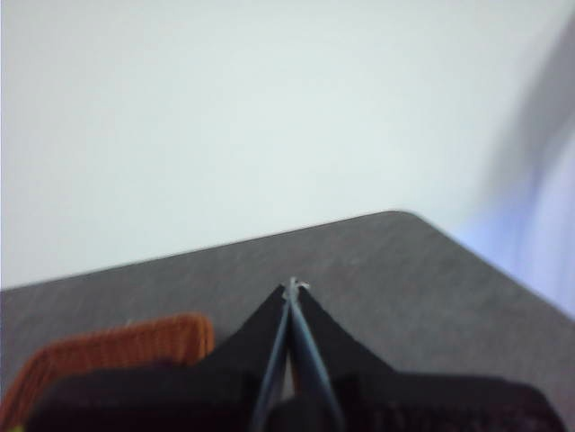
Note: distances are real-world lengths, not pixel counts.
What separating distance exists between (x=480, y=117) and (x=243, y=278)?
570 millimetres

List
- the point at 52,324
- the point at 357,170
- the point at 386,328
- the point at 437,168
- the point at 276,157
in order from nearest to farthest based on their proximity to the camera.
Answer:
the point at 386,328
the point at 52,324
the point at 276,157
the point at 357,170
the point at 437,168

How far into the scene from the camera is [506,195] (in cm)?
93.3

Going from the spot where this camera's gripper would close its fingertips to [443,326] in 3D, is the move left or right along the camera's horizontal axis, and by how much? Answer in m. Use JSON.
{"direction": "right", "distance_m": 0.185}

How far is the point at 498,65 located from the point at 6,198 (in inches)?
35.26

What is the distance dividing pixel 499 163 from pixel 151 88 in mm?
722

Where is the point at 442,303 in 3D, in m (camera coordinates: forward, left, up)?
(0.551, -0.200, -0.121)

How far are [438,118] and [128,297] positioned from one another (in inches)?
25.52

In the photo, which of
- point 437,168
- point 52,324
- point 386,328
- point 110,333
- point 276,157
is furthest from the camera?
point 437,168

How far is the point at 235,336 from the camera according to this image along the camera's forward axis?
9.3 centimetres

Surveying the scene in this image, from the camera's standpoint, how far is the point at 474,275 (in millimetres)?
602

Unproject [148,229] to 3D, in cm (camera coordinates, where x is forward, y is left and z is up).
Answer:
(72.9, 26.2, -2.7)

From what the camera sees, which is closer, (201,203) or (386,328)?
(386,328)

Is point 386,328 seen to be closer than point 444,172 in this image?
Yes

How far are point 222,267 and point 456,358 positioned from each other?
397 mm

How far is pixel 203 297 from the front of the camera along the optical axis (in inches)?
24.40

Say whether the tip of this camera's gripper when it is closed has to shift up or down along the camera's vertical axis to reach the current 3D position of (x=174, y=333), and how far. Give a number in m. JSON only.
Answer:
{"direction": "down", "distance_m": 0.107}

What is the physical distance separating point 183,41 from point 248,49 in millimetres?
99

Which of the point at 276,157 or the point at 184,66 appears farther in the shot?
the point at 276,157

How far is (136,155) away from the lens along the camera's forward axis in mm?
669

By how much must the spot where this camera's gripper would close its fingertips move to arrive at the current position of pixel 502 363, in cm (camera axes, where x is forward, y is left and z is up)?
(32.3, -22.7, -13.3)

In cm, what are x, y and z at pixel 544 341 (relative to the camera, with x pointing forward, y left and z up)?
(46.9, -28.8, -14.6)

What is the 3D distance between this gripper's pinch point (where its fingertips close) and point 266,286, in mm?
516

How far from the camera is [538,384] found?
41.4 cm

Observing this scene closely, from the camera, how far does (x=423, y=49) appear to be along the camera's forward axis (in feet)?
2.38

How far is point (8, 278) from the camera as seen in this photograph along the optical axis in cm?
69.4

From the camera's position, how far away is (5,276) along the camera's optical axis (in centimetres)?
69.2
